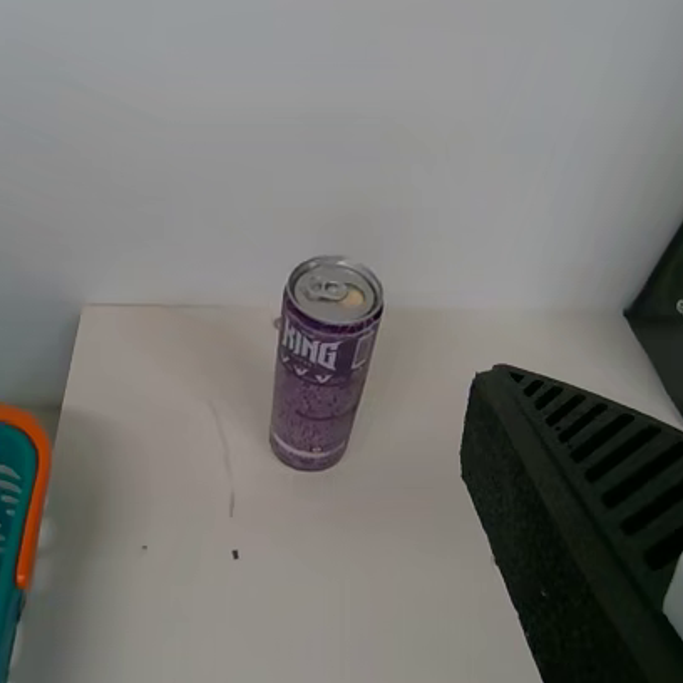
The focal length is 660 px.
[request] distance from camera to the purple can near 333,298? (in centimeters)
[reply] 36.4 centimeters
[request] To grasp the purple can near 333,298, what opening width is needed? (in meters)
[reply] 0.052 meters
